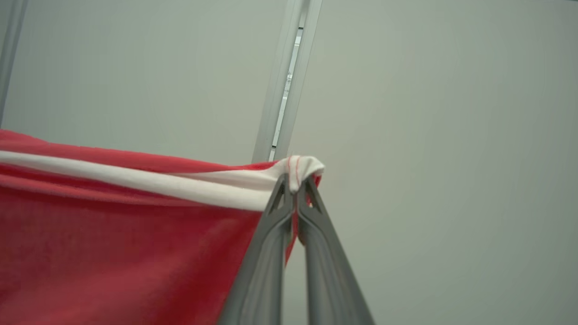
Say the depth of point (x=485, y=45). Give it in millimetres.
438 millimetres
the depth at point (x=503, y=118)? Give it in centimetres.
43.9 centimetres
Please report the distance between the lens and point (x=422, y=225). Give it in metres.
0.463 metres
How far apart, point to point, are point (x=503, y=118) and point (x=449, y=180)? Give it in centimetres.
16.1 centimetres
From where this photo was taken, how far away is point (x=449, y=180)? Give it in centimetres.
45.5 centimetres
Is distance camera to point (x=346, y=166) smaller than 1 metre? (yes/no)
Yes
